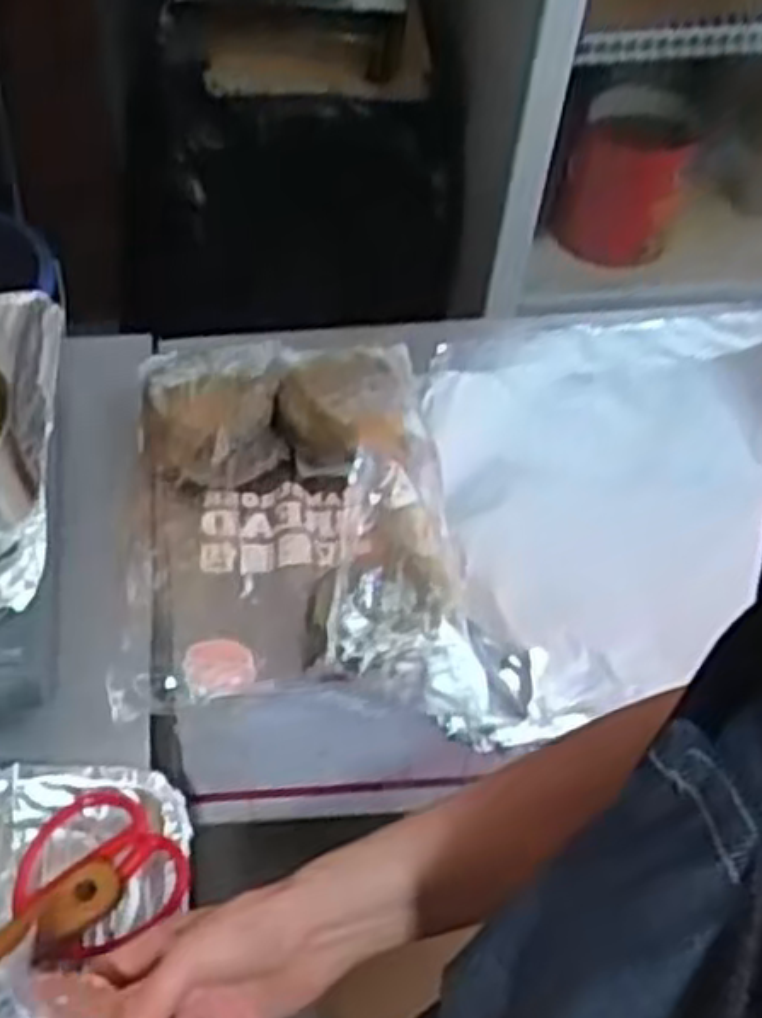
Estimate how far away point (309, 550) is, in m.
0.790
